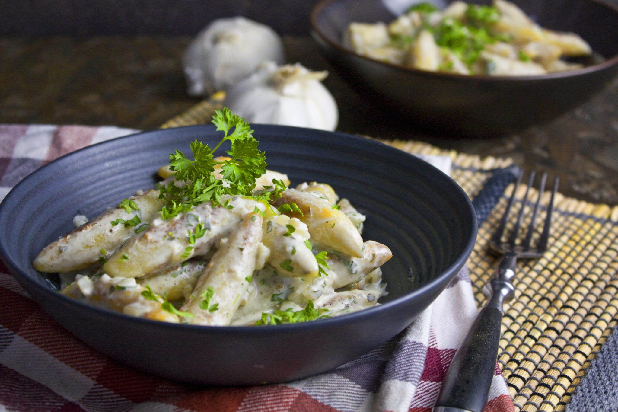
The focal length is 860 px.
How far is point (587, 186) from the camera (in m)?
0.465
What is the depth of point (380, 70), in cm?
46.7
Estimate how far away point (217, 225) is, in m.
0.297
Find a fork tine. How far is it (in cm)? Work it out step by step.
Location: (534, 215)
Opposite edges: (524, 250), (546, 173)
Span in pixels = √((546 - 524)² + (250 - 173)²) = 80 px
Actual span ≈ 3.6 cm
Depth = focal length · actual span / span in pixels = 860 · 3.6 / 80 = 38.7 cm
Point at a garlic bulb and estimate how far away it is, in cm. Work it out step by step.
Location: (284, 97)
Opposite edges: (228, 90), (336, 103)
Span in pixels = √((336 - 228)² + (103 - 90)²) = 109 px
Actual span ≈ 5.9 cm
Depth = focal length · actual span / span in pixels = 860 · 5.9 / 109 = 46.6 cm
